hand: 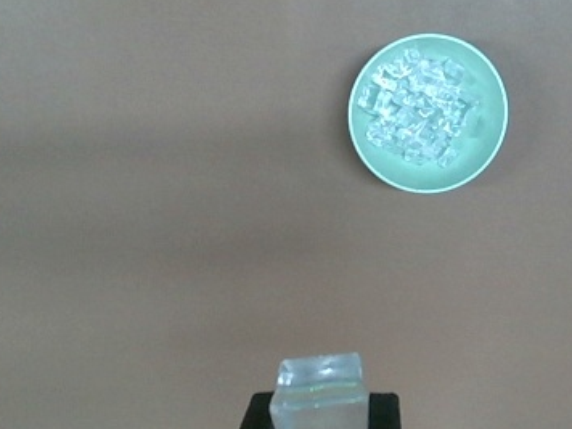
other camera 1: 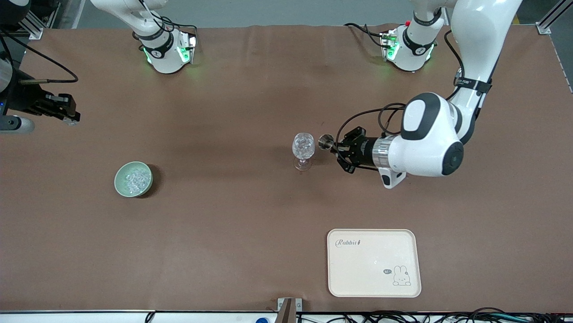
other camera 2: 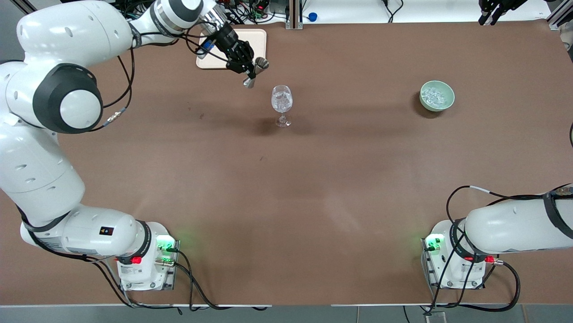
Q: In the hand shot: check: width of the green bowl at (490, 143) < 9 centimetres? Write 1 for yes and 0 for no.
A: 0
